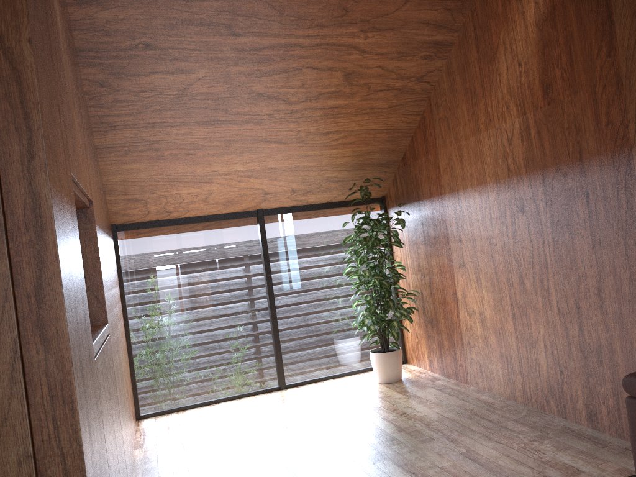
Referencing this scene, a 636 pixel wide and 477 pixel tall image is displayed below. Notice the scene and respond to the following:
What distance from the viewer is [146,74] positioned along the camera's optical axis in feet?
10.8

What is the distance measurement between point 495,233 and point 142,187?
8.35 ft

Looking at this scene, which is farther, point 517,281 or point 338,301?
point 338,301

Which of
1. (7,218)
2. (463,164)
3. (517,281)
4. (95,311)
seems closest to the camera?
(7,218)

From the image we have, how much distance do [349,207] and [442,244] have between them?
1.10m

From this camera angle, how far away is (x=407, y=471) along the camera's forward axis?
274cm

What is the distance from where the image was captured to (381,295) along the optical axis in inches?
177

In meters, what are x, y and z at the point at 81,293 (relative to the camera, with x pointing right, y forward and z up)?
(-0.84, 1.88, -0.18)

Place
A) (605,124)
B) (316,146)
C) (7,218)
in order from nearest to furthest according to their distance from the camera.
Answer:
(7,218) < (605,124) < (316,146)

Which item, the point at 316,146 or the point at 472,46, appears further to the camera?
the point at 316,146

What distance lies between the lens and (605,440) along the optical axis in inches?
110

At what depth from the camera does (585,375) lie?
117 inches

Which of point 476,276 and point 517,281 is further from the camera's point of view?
point 476,276

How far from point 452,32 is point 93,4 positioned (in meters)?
2.21

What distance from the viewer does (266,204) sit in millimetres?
4695

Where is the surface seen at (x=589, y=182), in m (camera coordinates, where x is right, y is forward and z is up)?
(1.33, 2.78, 0.30)

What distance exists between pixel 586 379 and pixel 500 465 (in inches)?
28.3

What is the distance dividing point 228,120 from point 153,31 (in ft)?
2.77

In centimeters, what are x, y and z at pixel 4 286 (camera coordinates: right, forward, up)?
(-85, 146, -12)

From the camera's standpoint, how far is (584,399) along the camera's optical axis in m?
3.00

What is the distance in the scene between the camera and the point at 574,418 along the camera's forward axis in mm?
3090

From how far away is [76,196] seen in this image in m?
2.41

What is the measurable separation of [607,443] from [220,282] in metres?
3.03
